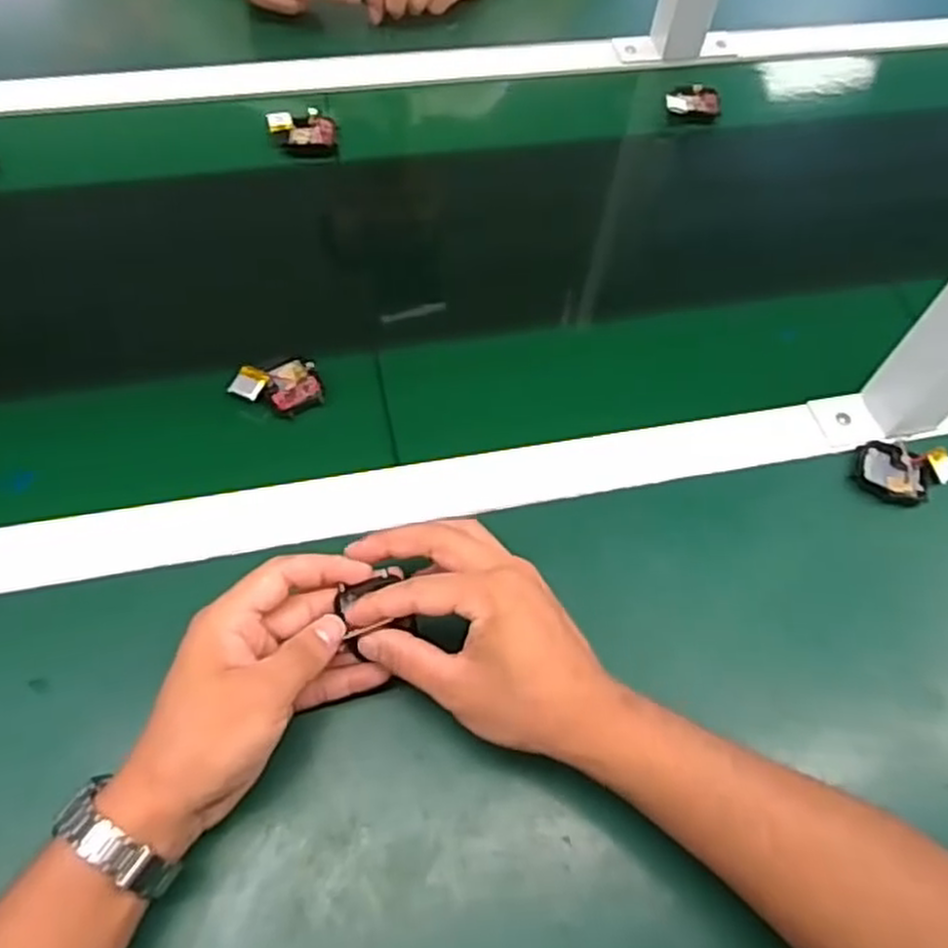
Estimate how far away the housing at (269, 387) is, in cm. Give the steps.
Opposite edges: (227, 393), (321, 380)
True size: about 6.2 cm
Size in the image = sqrt((321 - 227)^2 + (393 - 380)^2) = 95 px
Focal length: about 770 px
Depth = focal length * true size / size in the image = 770 * 6.2 / 95 = 50.3 cm
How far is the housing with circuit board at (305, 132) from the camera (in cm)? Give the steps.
Opposite edges: (267, 131), (337, 131)
True size: about 5.8 cm
Size in the image = 337 - 267 = 70 px
Depth = focal length * true size / size in the image = 770 * 5.8 / 70 = 63.8 cm
